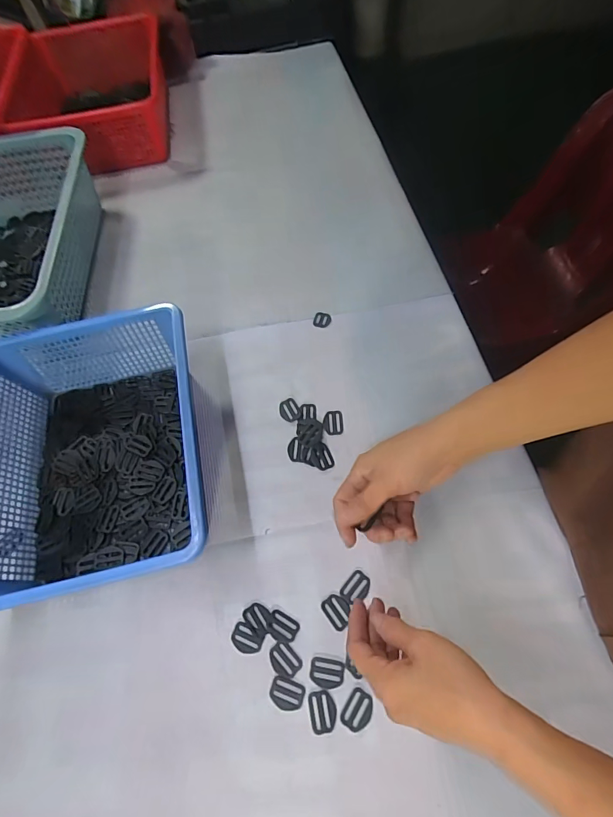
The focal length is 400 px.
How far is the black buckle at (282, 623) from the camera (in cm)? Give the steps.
Edge pixels: (279, 609), (279, 640)
Actual span ≈ 3.2 cm
Span in the image = 640 − 609 = 31 px
Depth = focal length × actual span / span in the image = 400 × 3.2 / 31 = 41.3 cm
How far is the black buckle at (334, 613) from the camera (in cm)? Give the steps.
Edge pixels: (336, 594), (336, 631)
Actual span ≈ 3.8 cm
Span in the image = 631 − 594 = 37 px
Depth = focal length × actual span / span in the image = 400 × 3.8 / 37 = 41.1 cm
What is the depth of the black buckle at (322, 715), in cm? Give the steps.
Edge pixels: (320, 690), (325, 734)
Actual span ≈ 4.1 cm
Span in the image = √((325 − 320)² + (734 − 690)²) = 44 px
Depth = focal length × actual span / span in the image = 400 × 4.1 / 44 = 37.3 cm
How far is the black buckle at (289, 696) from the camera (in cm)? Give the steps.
Edge pixels: (269, 693), (305, 693)
Actual span ≈ 3.4 cm
Span in the image = 305 − 269 = 36 px
Depth = focal length × actual span / span in the image = 400 × 3.4 / 36 = 37.8 cm
